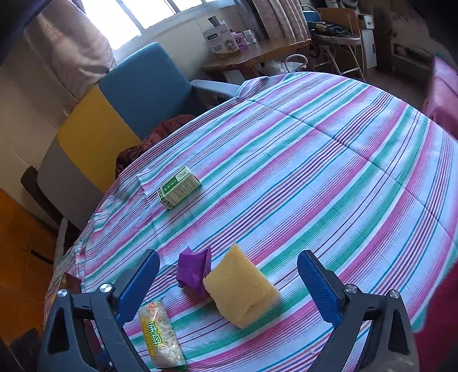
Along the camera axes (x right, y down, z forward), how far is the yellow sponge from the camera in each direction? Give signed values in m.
(0.011, 0.079, 0.143)
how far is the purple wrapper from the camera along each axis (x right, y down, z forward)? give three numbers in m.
(-0.038, 0.076, 0.178)
